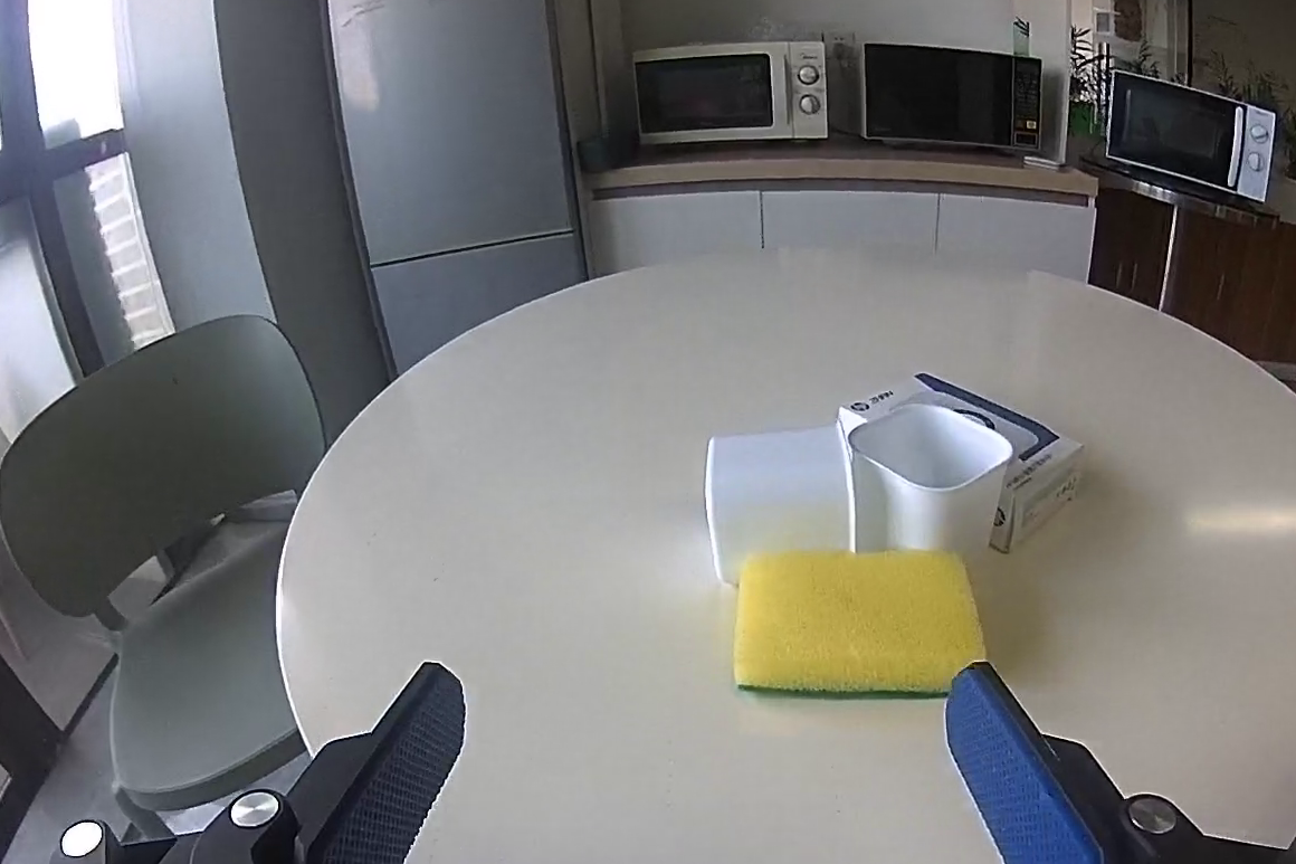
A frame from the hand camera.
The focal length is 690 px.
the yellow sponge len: 91 mm
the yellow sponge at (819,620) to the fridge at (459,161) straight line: 1394 mm
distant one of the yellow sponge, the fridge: the fridge
